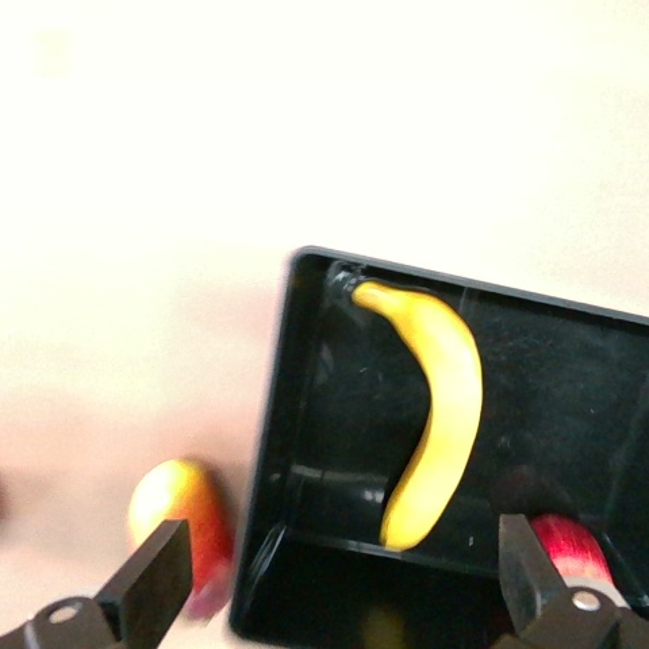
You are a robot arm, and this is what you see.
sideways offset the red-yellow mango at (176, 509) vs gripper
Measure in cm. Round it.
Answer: Left by 13 cm.
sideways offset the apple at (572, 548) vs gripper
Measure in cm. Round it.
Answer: Right by 14 cm.
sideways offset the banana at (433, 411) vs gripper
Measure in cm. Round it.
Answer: Right by 4 cm.
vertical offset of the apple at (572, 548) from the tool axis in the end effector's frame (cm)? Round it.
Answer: Down by 10 cm.
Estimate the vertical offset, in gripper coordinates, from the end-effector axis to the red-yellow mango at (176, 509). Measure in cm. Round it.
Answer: Down by 7 cm.
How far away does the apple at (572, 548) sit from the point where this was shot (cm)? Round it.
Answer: 34 cm.
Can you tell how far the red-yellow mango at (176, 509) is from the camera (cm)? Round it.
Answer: 35 cm.
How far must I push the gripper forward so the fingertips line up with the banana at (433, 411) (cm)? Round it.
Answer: 18 cm.
